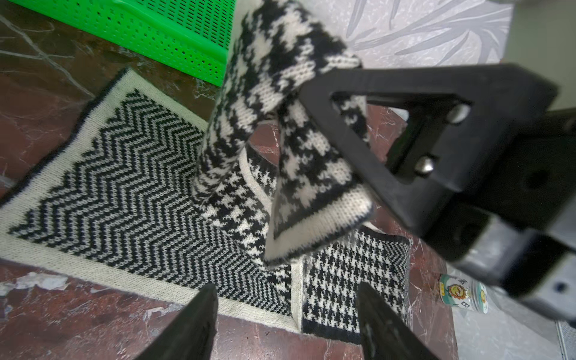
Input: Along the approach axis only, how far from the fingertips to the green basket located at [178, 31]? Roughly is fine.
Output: Roughly 16 centimeters
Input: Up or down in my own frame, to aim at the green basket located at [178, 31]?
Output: Up
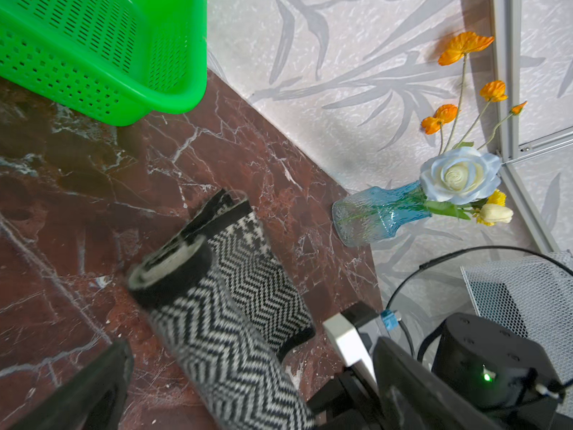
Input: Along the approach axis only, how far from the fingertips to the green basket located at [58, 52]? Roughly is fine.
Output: Roughly 12 centimeters
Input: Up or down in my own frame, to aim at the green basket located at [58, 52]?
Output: Up
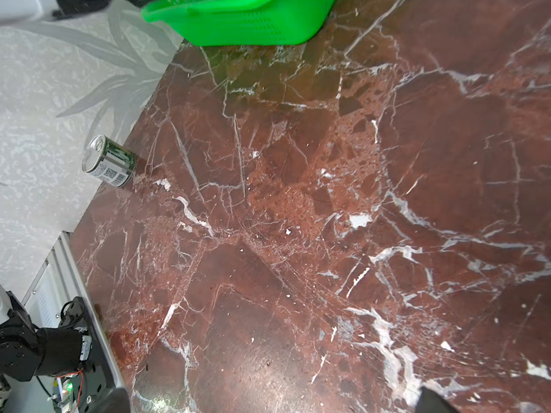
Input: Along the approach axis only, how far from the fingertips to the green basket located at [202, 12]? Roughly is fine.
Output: Roughly 39 centimeters
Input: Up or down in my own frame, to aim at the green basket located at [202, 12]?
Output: Up
